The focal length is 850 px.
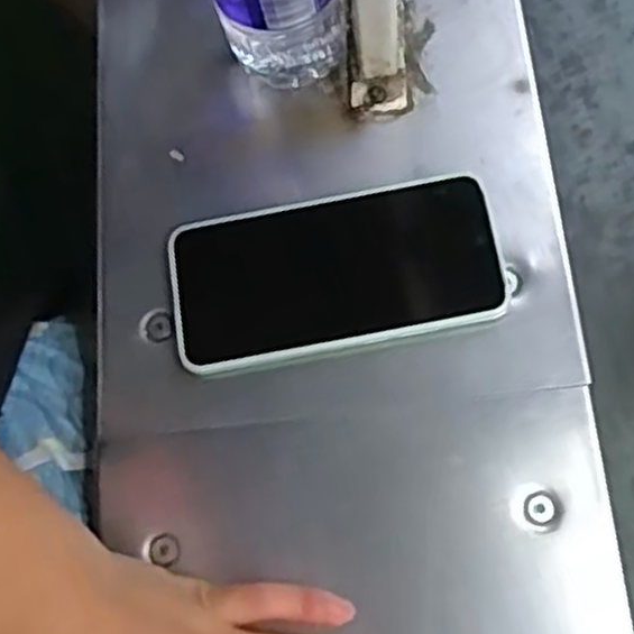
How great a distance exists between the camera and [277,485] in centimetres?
40.9

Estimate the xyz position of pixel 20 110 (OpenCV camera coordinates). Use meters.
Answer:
(-0.557, -0.394, 1.620)

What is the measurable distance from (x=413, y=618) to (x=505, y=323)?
0.466 ft

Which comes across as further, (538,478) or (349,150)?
(349,150)

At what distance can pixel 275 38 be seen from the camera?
42.3 cm

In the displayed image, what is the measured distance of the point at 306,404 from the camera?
0.415 metres

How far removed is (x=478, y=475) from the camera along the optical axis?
397mm

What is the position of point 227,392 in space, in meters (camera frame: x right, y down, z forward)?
(-0.043, 0.035, 0.420)

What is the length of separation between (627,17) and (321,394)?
279 millimetres

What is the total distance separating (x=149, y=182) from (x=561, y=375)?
23.1 cm

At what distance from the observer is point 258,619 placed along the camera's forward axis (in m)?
0.375

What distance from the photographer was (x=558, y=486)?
1.282ft

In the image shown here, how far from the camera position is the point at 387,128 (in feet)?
1.443

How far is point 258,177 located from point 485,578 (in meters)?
0.223

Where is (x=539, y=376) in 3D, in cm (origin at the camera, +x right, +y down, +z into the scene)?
(10.8, 2.8, 40.4)

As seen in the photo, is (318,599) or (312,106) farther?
(312,106)

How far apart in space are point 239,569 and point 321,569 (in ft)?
0.123

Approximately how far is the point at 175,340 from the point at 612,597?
23.5 cm

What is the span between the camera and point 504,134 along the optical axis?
0.431 m

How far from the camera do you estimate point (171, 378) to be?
0.422 metres

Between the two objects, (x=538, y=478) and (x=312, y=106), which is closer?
(x=538, y=478)
